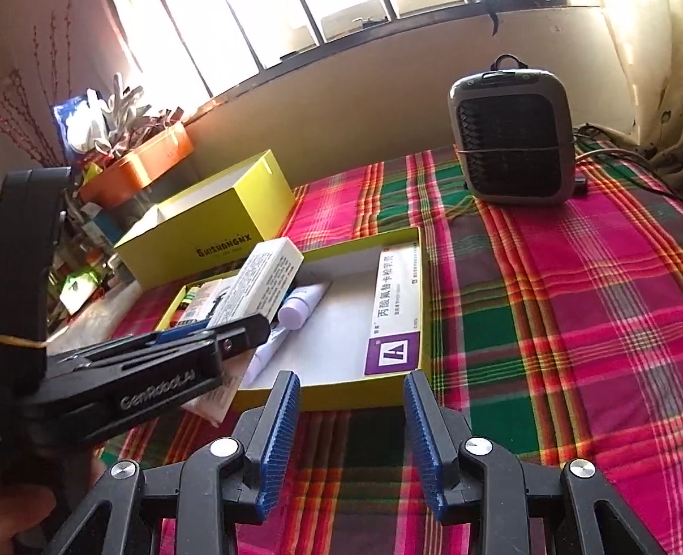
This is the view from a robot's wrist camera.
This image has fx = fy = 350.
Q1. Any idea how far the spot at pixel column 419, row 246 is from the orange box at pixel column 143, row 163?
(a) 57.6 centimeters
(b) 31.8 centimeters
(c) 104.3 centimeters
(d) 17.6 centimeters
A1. a

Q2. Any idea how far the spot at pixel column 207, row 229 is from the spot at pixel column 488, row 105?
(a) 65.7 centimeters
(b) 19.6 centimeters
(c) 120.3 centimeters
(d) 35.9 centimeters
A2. d

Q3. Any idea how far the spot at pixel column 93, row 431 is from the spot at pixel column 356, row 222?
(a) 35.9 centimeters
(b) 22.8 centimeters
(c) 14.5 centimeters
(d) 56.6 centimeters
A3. a

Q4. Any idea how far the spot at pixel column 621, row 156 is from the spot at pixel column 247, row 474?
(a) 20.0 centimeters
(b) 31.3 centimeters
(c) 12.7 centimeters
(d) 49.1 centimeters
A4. d

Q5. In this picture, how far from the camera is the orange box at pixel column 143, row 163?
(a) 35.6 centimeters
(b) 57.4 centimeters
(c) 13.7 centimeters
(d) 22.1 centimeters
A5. b

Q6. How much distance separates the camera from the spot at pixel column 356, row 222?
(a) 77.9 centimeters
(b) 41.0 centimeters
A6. b

